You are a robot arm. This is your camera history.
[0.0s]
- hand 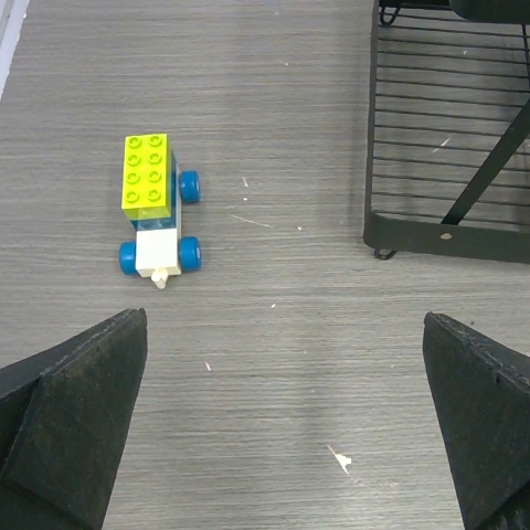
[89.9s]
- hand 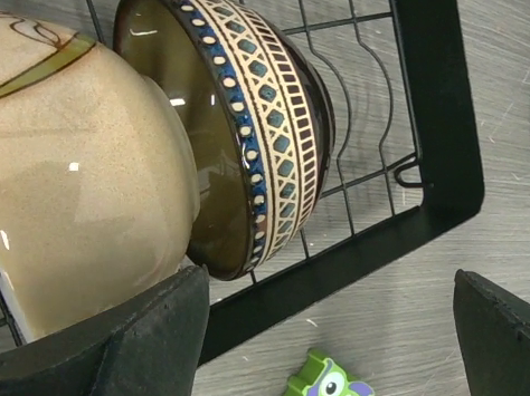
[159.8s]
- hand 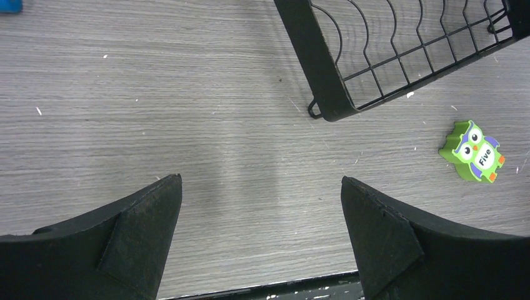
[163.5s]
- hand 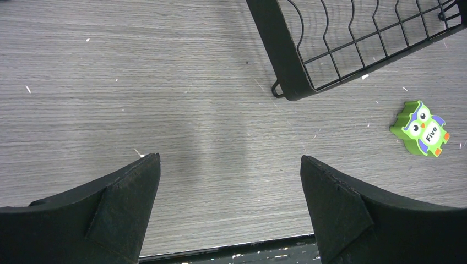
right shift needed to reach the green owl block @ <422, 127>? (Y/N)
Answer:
Y
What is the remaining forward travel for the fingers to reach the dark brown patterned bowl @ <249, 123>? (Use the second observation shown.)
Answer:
approx. 0.033 meters
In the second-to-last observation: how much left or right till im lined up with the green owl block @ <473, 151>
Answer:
right: 0.241 meters
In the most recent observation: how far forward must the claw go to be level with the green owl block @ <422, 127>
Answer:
approx. 0.115 meters
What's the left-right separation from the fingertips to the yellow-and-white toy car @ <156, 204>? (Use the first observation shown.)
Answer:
left: 0.096 meters
